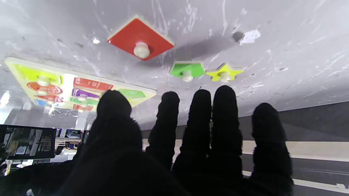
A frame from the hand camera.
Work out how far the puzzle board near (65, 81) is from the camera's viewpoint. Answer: 0.208m
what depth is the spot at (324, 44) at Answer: 0.134m
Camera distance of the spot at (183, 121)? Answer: 0.592m
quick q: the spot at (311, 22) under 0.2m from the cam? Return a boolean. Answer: true
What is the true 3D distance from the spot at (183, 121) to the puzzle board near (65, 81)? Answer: 0.444m
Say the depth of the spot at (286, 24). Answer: 0.111m
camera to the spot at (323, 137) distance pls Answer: 0.321m
